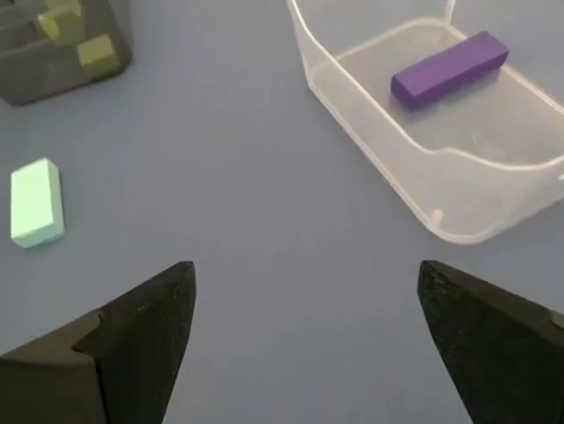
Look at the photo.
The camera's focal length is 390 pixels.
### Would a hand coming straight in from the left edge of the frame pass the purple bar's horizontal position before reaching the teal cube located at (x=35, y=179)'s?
no

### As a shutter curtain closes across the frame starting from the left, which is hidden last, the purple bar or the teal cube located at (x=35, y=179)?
the purple bar

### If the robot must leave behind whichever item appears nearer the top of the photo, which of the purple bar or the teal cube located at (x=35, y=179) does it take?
the teal cube

